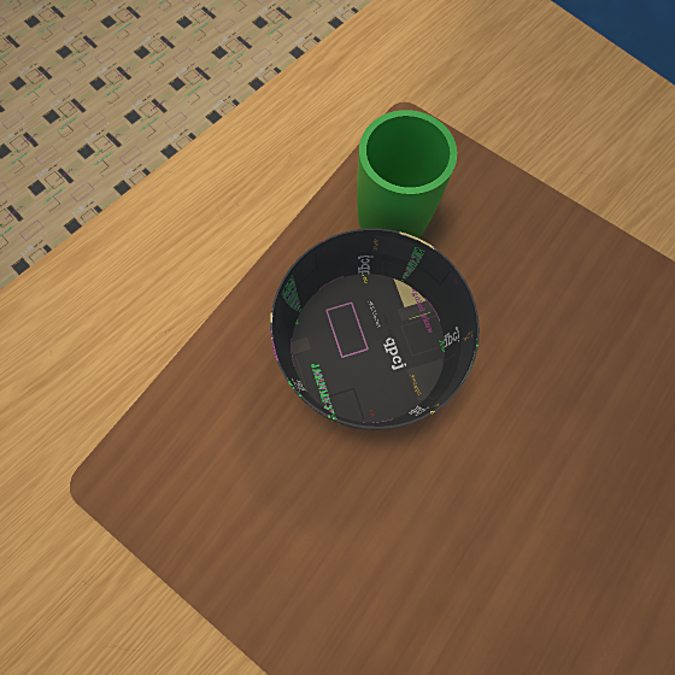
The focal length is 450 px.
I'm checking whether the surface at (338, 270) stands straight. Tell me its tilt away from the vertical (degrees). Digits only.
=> 13
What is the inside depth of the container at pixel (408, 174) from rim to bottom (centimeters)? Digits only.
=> 8.2
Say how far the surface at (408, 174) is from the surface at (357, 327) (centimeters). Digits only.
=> 13.3
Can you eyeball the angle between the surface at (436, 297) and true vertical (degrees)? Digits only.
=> 12
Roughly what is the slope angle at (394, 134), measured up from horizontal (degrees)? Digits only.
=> 90
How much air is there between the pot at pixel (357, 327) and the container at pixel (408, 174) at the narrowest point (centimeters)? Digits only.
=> 1.5
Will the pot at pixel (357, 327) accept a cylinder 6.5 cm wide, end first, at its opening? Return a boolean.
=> true
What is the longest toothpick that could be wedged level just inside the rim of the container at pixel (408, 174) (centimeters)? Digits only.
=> 5.7
